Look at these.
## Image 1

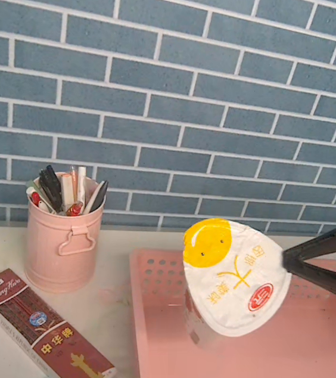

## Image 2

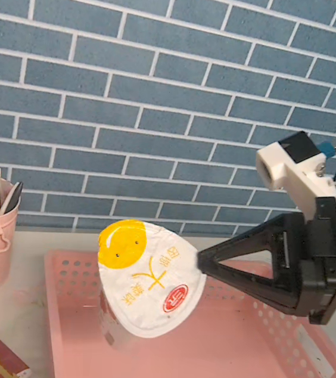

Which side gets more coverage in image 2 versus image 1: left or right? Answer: right
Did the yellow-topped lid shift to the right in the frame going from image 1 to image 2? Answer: no
